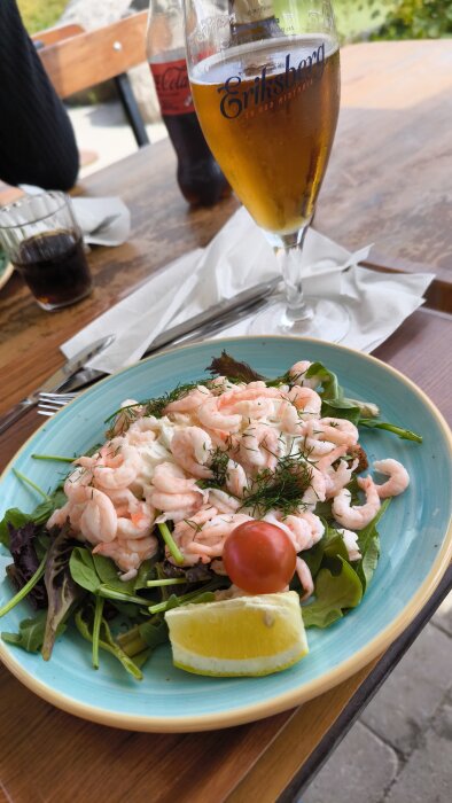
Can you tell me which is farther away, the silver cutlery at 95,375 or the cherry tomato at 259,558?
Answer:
The silver cutlery.
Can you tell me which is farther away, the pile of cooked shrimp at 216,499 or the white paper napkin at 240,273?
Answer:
The white paper napkin.
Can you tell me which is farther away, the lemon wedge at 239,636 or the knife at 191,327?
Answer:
The knife.
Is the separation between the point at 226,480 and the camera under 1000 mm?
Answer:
Yes.
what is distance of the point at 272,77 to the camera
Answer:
Approximately 60.2 cm.
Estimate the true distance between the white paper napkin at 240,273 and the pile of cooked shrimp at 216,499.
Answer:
Approximately 30.5 cm.
